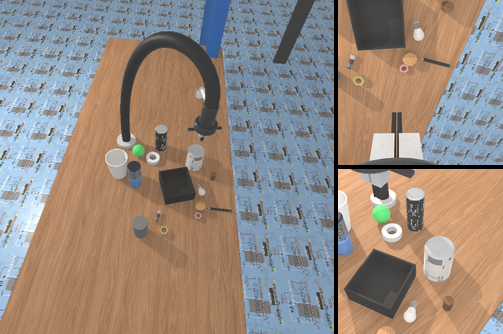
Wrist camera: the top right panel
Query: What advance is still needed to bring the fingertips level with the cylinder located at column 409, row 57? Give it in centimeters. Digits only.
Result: 31.2
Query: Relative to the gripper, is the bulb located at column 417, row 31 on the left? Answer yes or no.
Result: No.
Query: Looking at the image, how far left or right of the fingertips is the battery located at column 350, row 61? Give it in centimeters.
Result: 14.1 to the left
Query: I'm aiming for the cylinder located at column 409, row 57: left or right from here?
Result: right
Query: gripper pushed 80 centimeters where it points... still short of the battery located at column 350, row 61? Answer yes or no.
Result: No.
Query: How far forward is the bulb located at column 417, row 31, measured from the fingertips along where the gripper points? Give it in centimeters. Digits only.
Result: 31.4
